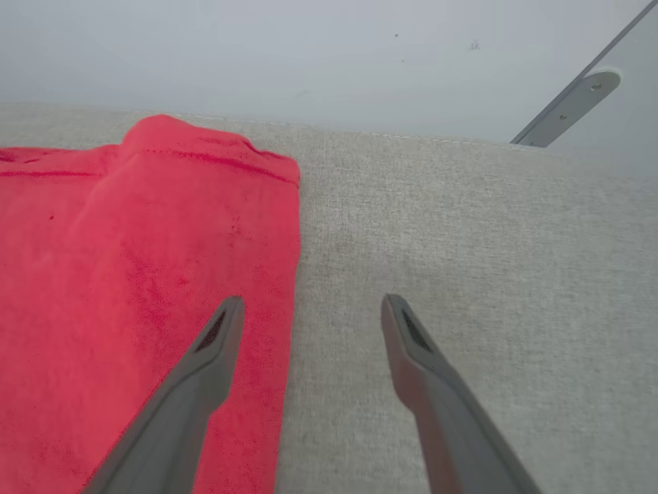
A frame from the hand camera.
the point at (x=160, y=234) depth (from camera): 178 millimetres
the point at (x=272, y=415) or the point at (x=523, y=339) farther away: the point at (x=523, y=339)
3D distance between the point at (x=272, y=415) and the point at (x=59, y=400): 101 millimetres
